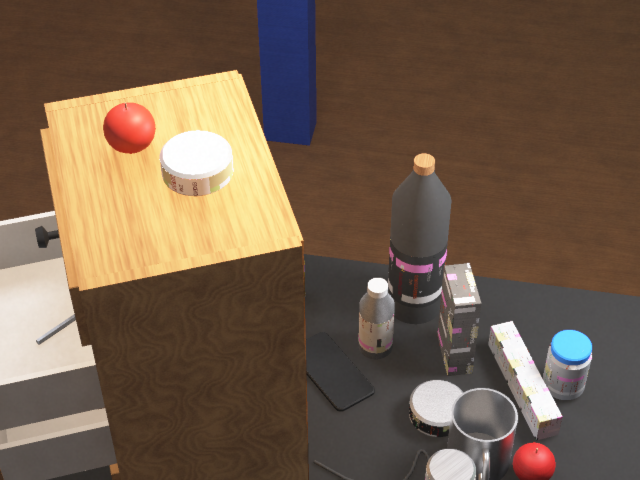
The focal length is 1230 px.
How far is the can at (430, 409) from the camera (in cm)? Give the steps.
Real size: about 8.6 cm
Opposite edges: (423, 433), (441, 380)
Apparent size = sqrt((441 - 423)^2 + (433 - 380)^2) = 56 px
Distance = focal length * real size / apparent size = 1230 * 8.6 / 56 = 188.9 cm
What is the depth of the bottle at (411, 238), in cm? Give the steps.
Real size: about 8.6 cm
Opposite edges: (390, 237), (447, 240)
Apparent size = sqrt((447 - 390)^2 + (240 - 237)^2) = 57 px
Distance = focal length * real size / apparent size = 1230 * 8.6 / 57 = 185.6 cm
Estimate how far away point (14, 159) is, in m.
3.50
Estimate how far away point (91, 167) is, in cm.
148.1
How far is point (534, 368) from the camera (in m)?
1.84
